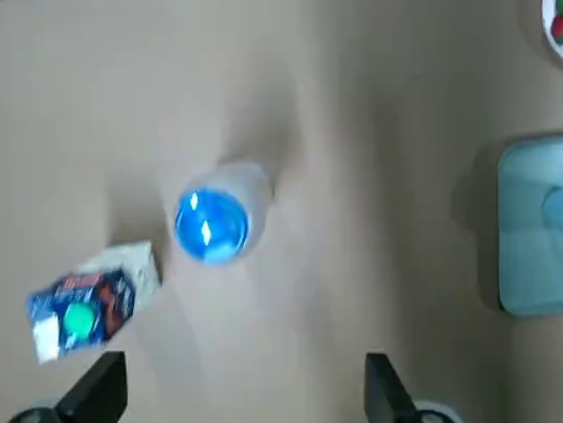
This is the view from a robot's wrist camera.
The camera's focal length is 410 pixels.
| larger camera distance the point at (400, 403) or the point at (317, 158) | The point at (317, 158) |
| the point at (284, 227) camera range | 597 millimeters |
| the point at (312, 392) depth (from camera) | 644 millimeters |
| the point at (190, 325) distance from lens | 626 millimeters |
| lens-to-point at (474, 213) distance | 592 millimeters |
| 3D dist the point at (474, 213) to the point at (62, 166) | 596 millimeters |
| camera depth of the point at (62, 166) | 582 millimeters |
